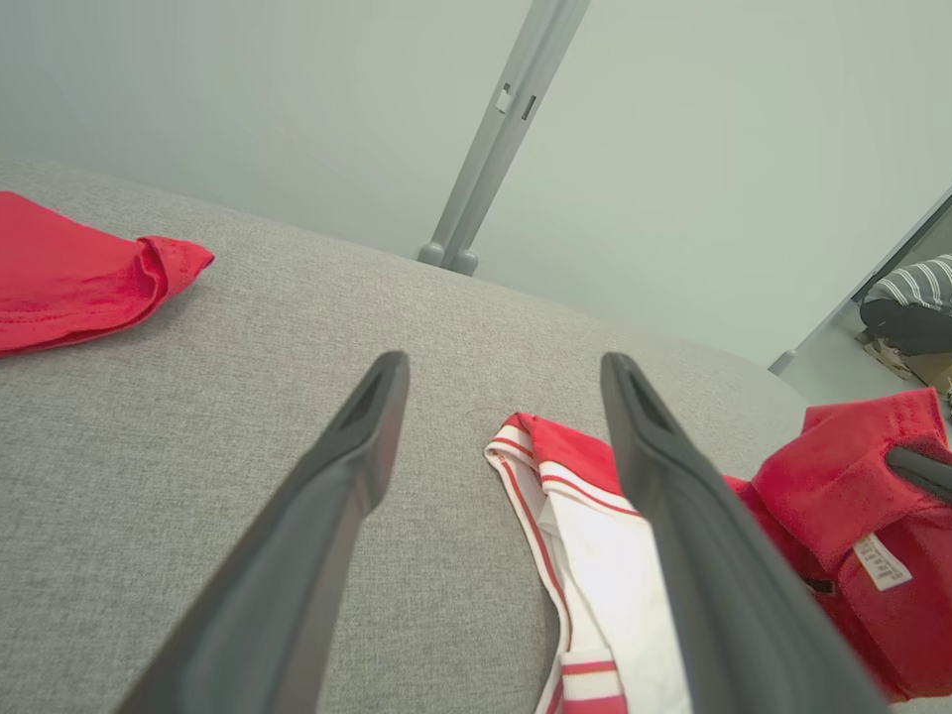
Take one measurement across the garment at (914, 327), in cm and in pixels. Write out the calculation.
Actual size ≈ 28.0 cm
Edge pixels: (909, 355), (919, 305)
Size in pixels = sqrt((919 - 909)^2 + (355 - 305)^2) = 51 px
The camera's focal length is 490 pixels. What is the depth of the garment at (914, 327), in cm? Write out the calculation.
Distance from the camera = focal length * actual size / size in pixels = 490 * 28.0 / 51 = 269.0 cm
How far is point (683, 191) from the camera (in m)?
0.83
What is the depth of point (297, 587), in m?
0.06
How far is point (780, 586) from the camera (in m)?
0.06
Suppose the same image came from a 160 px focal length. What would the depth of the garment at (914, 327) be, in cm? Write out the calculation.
Distance from the camera = focal length * actual size / size in pixels = 160 * 28.0 / 51 = 87.8 cm
